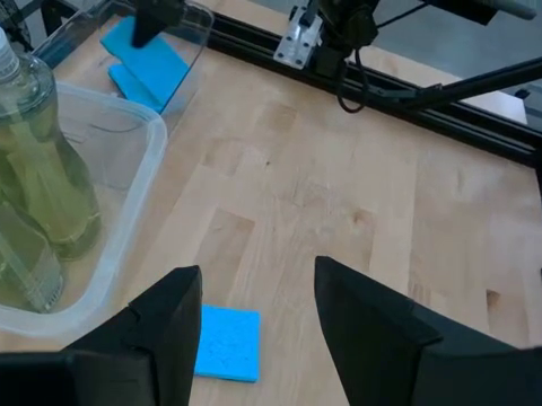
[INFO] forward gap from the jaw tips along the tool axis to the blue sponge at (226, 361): 16.3 centimetres
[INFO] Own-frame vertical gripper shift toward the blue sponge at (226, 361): Down
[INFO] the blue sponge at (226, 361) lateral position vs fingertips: Left 0.6 centimetres
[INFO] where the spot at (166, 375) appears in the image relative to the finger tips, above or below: Below
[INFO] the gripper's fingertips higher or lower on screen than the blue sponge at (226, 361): Higher
